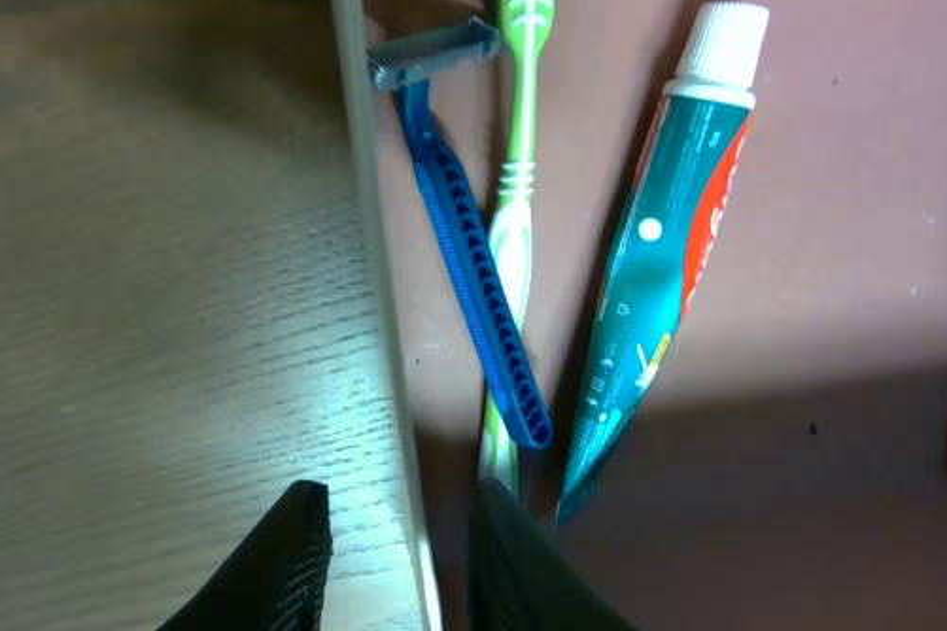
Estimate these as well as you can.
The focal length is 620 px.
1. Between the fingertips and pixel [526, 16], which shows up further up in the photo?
pixel [526, 16]
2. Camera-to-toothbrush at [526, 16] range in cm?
about 13.9 centimeters
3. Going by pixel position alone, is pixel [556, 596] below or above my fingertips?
below
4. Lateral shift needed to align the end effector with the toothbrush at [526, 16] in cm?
right: 3.3 centimeters
